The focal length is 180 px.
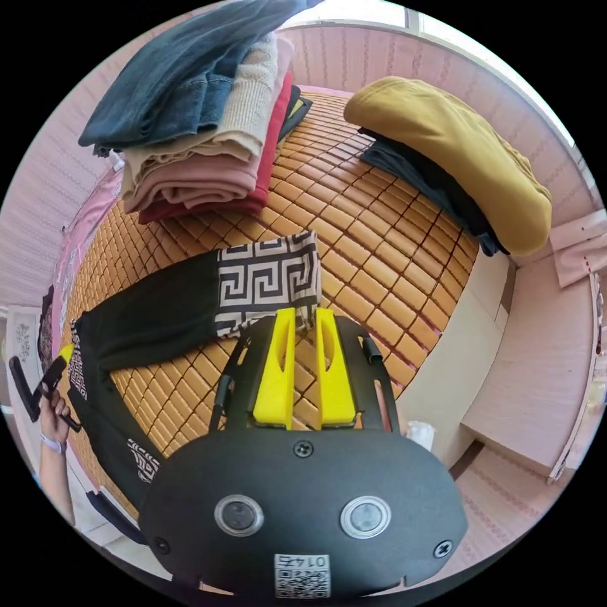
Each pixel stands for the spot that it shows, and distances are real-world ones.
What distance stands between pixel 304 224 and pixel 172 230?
22.1 centimetres

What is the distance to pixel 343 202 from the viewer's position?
20.1cm

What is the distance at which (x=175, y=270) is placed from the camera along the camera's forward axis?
20.4 centimetres

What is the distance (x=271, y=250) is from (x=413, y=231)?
0.583 feet

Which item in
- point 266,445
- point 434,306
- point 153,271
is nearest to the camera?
point 266,445

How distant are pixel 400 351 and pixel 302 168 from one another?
0.281 m

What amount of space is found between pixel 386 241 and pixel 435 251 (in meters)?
0.069

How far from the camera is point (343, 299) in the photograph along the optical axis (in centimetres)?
18.5

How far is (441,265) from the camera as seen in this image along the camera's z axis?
0.178m

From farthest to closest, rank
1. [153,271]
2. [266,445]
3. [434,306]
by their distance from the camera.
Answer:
1. [153,271]
2. [434,306]
3. [266,445]

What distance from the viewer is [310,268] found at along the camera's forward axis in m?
0.182

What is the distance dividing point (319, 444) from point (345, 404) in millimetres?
21

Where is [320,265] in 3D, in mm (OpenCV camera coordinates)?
(16, -48, 186)

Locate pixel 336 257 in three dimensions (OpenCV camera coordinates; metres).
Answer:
(0.034, -0.060, 0.192)

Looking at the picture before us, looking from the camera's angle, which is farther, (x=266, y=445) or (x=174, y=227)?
(x=174, y=227)

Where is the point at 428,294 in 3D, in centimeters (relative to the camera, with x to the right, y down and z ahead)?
(14.1, -1.9, 17.5)

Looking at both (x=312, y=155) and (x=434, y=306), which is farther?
(x=312, y=155)

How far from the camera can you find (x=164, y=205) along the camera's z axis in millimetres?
170

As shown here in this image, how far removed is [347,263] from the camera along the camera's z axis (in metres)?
0.190

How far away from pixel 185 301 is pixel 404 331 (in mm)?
263

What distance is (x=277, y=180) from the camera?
8.52 inches

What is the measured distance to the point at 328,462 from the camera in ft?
0.131
